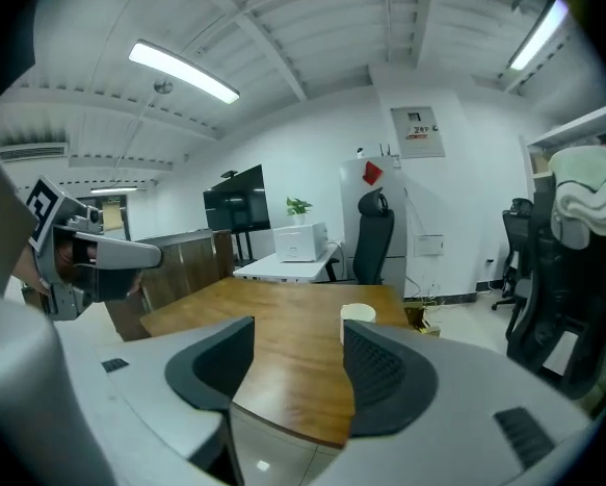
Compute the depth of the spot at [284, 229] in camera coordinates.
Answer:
108.1 cm
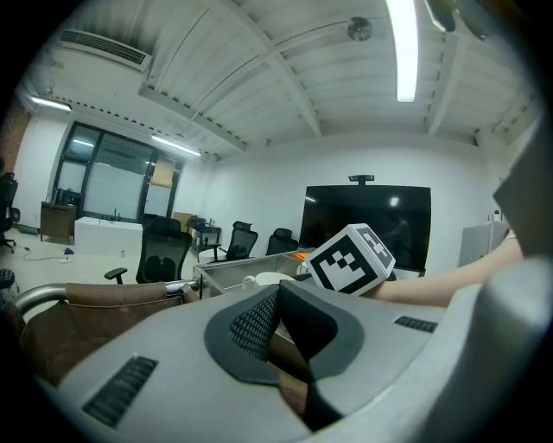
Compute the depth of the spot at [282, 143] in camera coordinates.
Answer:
231.6 cm
